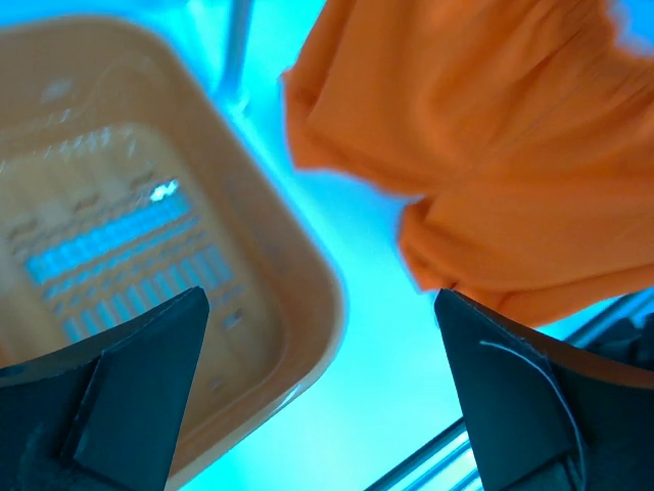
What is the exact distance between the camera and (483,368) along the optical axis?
11.0cm

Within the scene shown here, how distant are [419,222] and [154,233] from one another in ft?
1.011

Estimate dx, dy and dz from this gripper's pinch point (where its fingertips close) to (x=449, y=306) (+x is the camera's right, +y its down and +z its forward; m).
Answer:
(0.045, 0.001, -0.008)

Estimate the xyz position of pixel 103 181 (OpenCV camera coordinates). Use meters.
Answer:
(-0.255, -0.077, 0.448)

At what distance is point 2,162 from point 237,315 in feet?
0.968

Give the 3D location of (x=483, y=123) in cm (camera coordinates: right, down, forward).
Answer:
(13.4, -10.9, 34.3)

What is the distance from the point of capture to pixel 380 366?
0.477 meters

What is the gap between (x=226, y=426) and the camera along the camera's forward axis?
303 mm

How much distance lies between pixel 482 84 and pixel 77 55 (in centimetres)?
37.0

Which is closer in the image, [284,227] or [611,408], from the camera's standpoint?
[611,408]

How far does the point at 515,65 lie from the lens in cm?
29.8

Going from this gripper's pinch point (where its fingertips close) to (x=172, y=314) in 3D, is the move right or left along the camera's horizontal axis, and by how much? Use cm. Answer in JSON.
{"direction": "left", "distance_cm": 4.4}

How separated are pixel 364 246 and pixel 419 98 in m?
0.229

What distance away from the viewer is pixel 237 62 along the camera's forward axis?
47.0cm

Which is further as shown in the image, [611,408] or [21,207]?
[21,207]

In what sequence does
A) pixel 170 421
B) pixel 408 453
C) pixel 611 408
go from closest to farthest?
pixel 611 408 → pixel 170 421 → pixel 408 453

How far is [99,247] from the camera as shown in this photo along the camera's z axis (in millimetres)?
424

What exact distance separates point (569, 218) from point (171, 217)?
40.6 cm

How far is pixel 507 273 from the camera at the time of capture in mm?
421

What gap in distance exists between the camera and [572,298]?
394 mm

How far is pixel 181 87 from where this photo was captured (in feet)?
1.249

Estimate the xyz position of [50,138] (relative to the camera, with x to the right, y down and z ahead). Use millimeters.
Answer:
(-303, -120, 429)

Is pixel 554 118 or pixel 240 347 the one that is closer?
pixel 554 118

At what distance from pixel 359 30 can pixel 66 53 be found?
0.893ft

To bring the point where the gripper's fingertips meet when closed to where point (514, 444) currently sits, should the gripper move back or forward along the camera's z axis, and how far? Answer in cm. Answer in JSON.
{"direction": "back", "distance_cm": 5.7}

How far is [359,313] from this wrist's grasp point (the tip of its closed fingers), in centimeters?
35.2

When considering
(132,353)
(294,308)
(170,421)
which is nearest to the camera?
(132,353)
